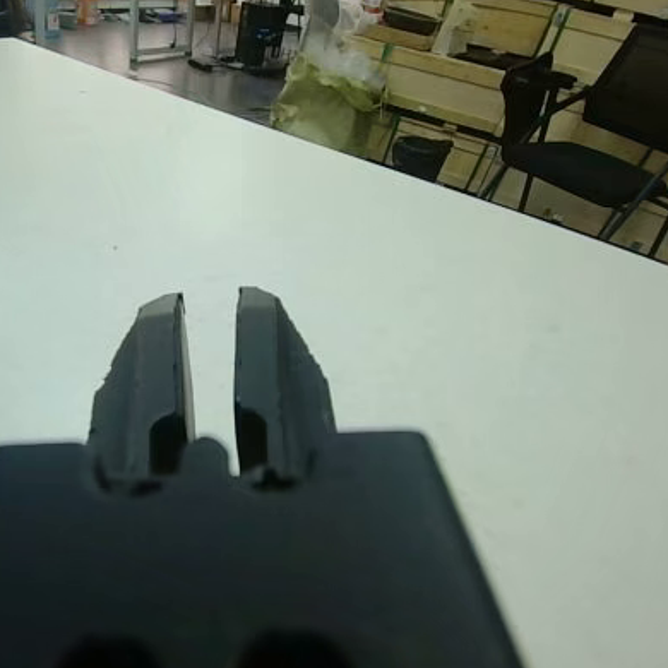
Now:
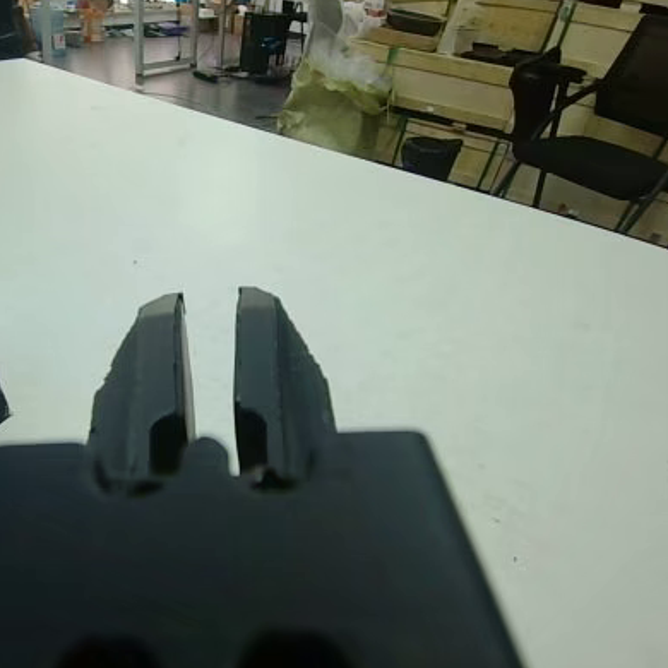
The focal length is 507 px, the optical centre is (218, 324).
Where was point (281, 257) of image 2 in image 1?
[264, 250]
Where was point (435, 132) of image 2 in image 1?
[426, 132]
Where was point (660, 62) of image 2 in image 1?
[649, 72]
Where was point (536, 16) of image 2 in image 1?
[531, 20]
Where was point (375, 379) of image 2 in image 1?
[350, 373]
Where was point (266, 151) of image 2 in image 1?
[255, 143]
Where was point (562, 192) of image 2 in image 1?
[548, 197]
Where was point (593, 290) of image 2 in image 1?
[568, 293]
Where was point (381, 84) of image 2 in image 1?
[374, 82]
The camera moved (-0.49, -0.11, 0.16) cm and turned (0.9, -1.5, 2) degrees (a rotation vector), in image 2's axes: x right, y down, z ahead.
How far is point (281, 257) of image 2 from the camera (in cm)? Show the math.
Match in image 1: (264, 250)
Lens distortion: small
Corrected for the turn = (264, 250) rotated by (-0.9, 1.5, -2) degrees = (275, 256)
Disparity in x = 275 - 281 = -6 px, too small to triangulate
Depth ≈ 41.1 cm
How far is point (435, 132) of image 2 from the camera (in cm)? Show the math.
Match in image 1: (426, 132)
Lens distortion: small
Corrected for the turn = (426, 132) rotated by (-0.9, 1.5, -2) degrees = (434, 132)
Disparity in x = 434 - 435 = -1 px, too small to triangulate
Depth ≈ 236.3 cm
